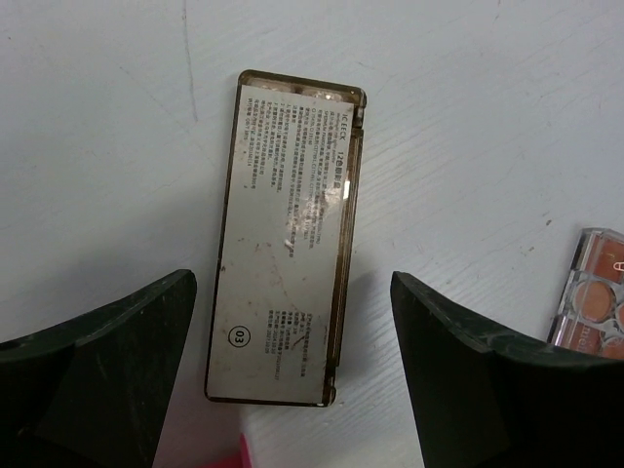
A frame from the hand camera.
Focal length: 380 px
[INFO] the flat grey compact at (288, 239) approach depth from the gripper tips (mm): 12
